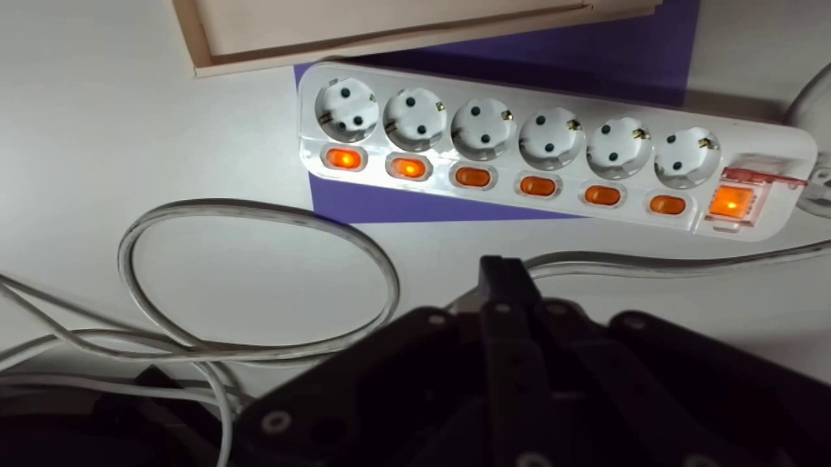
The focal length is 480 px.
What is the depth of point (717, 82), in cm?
31.0
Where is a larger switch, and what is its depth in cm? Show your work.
Pixel: (731, 202)
Endpoints: (713, 197), (751, 205)
Apparent size = sqrt((751 - 713)**2 + (205 - 197)**2) = 39 px
True size ~ 2.4 cm
Distance from the camera = focal length * true size / apparent size = 480 * 2.4 / 39 = 29.5 cm
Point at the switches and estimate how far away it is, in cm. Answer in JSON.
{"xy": [537, 185], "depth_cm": 30.4}
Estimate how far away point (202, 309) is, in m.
0.401
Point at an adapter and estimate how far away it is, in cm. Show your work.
Pixel: (558, 155)
Endpoints: (523, 153), (579, 122)
Apparent size = sqrt((579 - 523)**2 + (153 - 122)**2) = 64 px
True size ~ 3.8 cm
Distance from the camera = focal length * true size / apparent size = 480 * 3.8 / 64 = 28.5 cm
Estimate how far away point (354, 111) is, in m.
0.307
